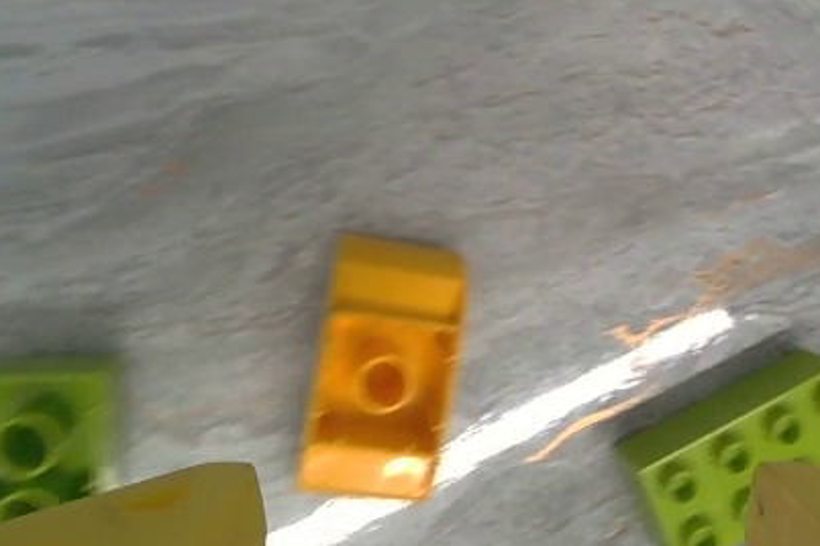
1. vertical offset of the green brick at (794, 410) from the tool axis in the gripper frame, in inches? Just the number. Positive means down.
2.6
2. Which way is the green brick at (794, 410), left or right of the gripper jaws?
right
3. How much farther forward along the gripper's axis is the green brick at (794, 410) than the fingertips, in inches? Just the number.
3.9
